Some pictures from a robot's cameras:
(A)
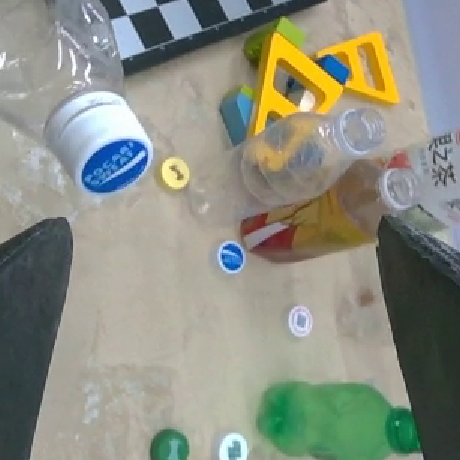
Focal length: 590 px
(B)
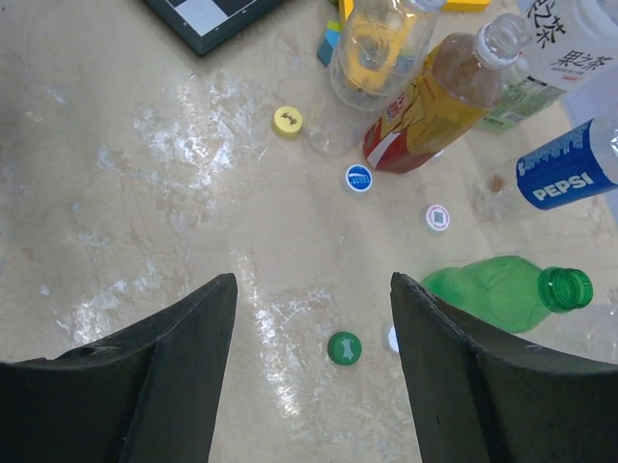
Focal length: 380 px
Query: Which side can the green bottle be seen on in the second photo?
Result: right
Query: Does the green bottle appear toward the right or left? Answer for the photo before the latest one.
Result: right
